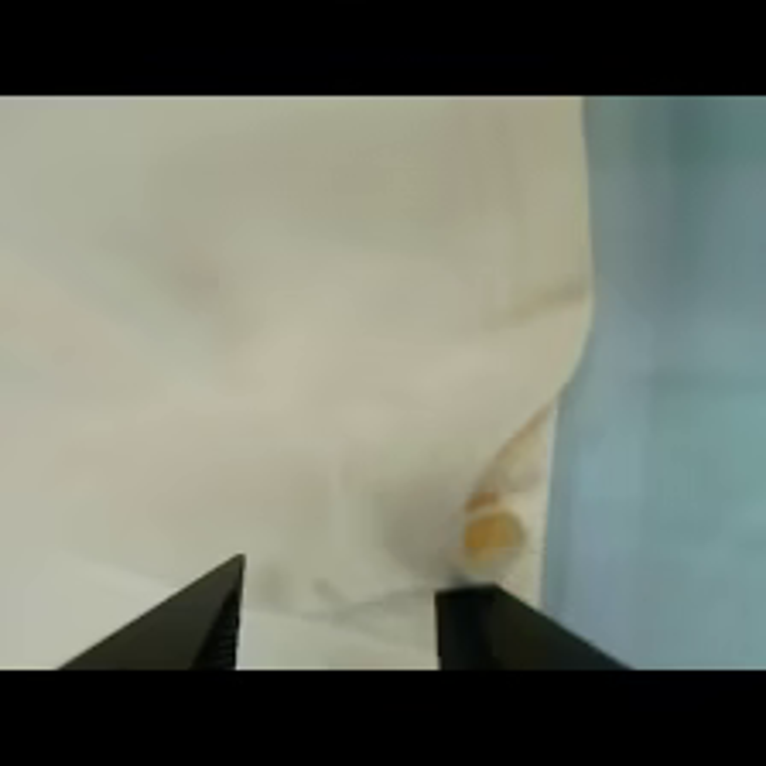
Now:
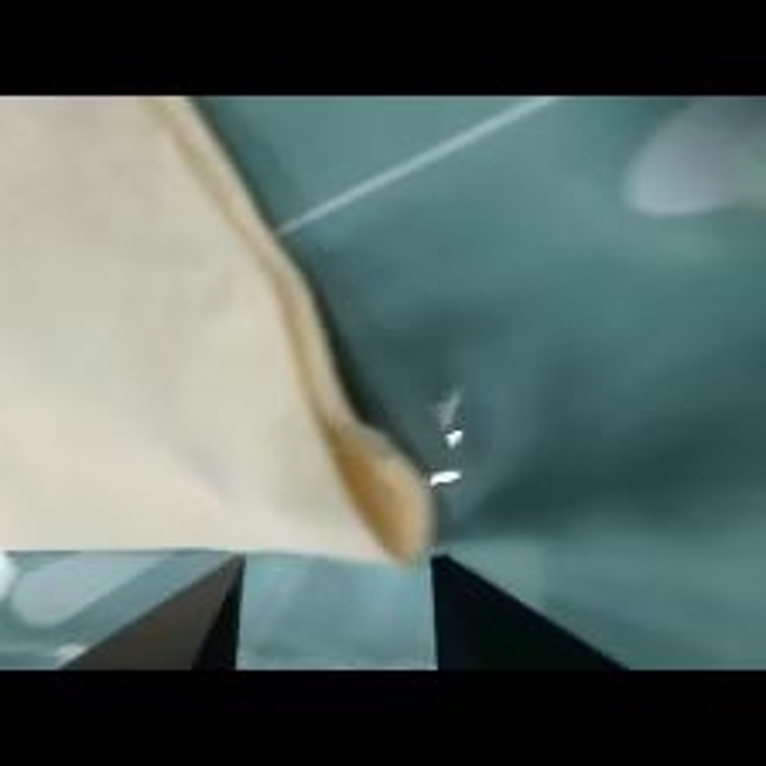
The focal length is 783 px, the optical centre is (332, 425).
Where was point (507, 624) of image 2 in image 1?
on the gripper
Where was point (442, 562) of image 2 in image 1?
on the gripper
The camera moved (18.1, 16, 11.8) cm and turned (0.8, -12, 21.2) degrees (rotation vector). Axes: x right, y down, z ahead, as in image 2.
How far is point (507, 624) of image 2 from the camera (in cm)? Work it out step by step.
Same point in image 1: it moves with the camera, so can't triangulate
Depth by eye ≈ 15.1 cm
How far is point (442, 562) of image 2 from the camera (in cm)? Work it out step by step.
Same point in image 1: it moves with the camera, so can't triangulate
Depth by eye ≈ 18.7 cm
